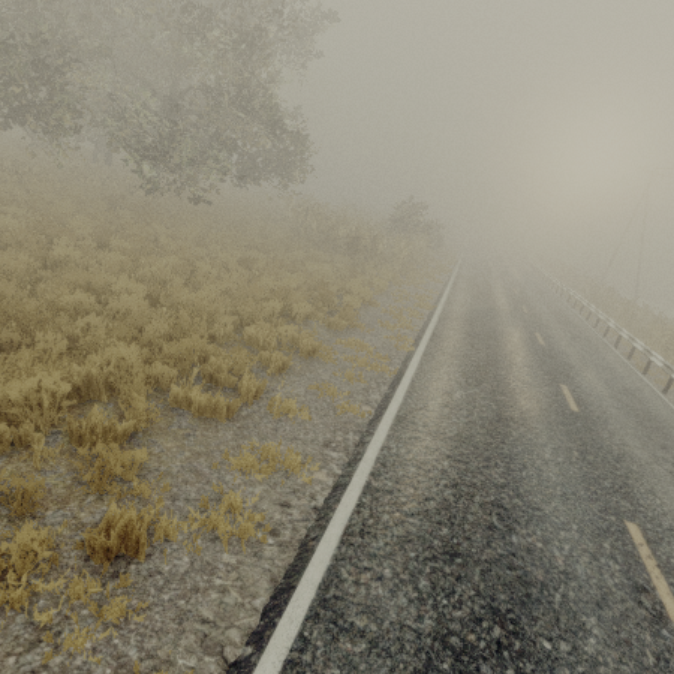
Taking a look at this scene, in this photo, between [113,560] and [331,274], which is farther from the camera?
[331,274]

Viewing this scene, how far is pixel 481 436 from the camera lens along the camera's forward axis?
781 cm

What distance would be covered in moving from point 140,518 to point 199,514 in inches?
28.9

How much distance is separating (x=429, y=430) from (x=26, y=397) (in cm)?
547

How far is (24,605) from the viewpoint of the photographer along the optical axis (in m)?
3.60

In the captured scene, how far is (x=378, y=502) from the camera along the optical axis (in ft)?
18.2

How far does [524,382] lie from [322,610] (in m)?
8.59

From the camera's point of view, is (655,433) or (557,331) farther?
(557,331)

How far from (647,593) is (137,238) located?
1306 cm

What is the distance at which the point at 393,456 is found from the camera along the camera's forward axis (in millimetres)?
6624

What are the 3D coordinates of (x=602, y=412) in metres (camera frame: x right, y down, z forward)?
(6.08, 1.72, 10.60)

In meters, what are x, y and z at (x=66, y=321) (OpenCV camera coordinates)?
(-4.09, -0.24, 7.52)

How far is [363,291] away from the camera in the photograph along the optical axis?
1430 cm

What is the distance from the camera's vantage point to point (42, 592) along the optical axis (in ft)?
12.2

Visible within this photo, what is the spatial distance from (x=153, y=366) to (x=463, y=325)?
10.8 metres

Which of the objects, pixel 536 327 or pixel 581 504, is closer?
pixel 581 504

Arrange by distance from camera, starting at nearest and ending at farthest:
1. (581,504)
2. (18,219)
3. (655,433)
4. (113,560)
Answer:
(113,560)
(581,504)
(655,433)
(18,219)

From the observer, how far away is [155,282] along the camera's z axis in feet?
37.0

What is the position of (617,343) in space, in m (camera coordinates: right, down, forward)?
(12.35, 0.30, 20.40)

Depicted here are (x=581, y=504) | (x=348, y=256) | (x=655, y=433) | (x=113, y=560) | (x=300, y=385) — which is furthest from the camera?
(x=348, y=256)

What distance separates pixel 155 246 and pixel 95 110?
1401 centimetres

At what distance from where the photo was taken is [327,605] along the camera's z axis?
13.3 ft
